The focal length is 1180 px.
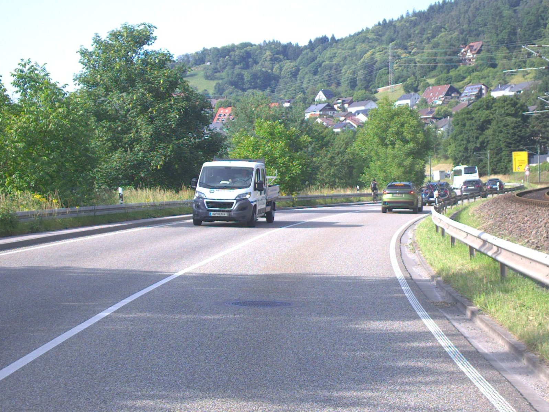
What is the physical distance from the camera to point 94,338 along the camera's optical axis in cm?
1140

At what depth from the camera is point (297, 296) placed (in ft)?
52.7

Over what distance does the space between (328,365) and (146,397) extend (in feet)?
7.15

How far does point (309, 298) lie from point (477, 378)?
644 centimetres

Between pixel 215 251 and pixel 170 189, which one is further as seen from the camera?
pixel 170 189

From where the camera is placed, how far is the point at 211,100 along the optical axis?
55.1 metres

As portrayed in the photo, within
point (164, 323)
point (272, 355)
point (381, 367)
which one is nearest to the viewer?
point (381, 367)

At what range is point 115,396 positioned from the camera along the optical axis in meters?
8.36

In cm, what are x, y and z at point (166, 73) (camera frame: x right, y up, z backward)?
(-504, 616, -5511)

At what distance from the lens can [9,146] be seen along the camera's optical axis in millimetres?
35643

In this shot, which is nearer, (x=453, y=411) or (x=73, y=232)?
(x=453, y=411)

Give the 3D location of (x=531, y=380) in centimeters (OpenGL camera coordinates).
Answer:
(210, -141, -961)

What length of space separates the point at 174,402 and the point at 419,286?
394 inches

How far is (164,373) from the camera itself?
9463 millimetres

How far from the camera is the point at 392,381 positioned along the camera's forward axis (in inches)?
365

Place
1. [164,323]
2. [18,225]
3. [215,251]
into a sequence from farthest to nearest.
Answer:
[18,225] > [215,251] > [164,323]

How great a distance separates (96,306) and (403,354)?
474 centimetres

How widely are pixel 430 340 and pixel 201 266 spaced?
968 centimetres

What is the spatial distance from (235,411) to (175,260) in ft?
49.7

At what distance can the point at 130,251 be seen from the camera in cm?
2472

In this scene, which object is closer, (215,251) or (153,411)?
(153,411)

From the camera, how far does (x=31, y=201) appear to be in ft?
116

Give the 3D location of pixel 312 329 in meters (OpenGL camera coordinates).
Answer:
(0.40, -1.29, -12.41)
